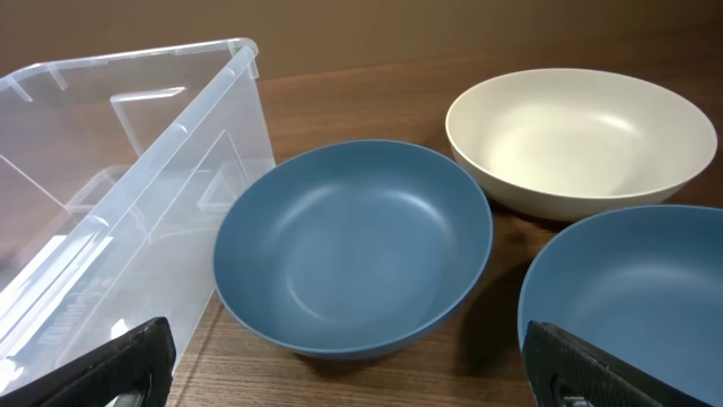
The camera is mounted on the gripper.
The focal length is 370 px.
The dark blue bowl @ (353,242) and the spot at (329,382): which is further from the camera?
dark blue bowl @ (353,242)
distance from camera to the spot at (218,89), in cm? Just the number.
27.2
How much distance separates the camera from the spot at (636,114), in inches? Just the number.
13.7
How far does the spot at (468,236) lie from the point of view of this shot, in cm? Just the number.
27.4
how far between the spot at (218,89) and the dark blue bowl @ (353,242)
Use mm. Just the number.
159
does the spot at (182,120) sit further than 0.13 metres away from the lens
yes
